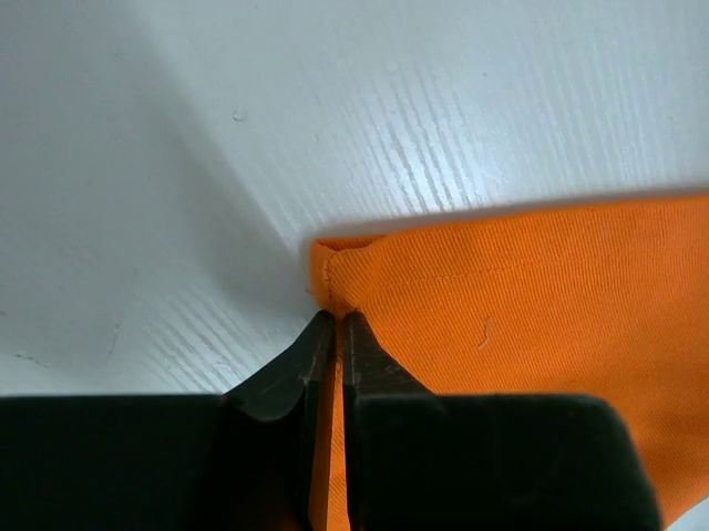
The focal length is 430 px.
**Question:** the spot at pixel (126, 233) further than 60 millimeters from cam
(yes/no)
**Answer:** Yes.

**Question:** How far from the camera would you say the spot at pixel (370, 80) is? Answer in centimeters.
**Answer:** It's 12.3 centimeters away.

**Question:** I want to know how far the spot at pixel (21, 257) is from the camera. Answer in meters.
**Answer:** Roughly 0.120 meters from the viewpoint.

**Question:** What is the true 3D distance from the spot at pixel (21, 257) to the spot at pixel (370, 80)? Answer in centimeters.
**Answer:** roughly 11.0 centimeters

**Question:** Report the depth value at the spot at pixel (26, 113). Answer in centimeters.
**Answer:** It's about 10.7 centimeters away.

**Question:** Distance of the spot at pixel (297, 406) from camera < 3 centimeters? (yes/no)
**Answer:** No.

